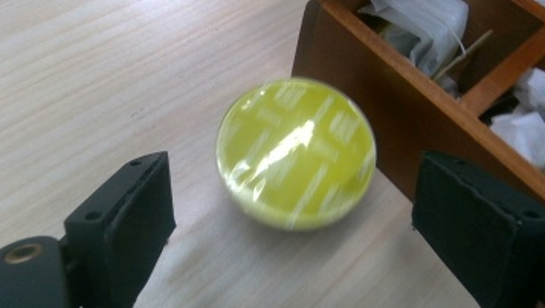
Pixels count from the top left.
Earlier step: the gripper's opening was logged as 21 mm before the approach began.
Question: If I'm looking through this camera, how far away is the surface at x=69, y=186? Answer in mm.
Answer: around 135 millimeters

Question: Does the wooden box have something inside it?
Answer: Yes, it does.

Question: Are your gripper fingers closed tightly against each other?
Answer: No, the two fingers are held apart.

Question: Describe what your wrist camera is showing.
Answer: A round item with a shiny yellow-green top sits on a light wood-grain surface, between two black gripper fingers. Beside it is a brown wooden box with divided compartments holding pale wrapped items.

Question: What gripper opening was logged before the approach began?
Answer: The logged gripper opening was 21 mm.

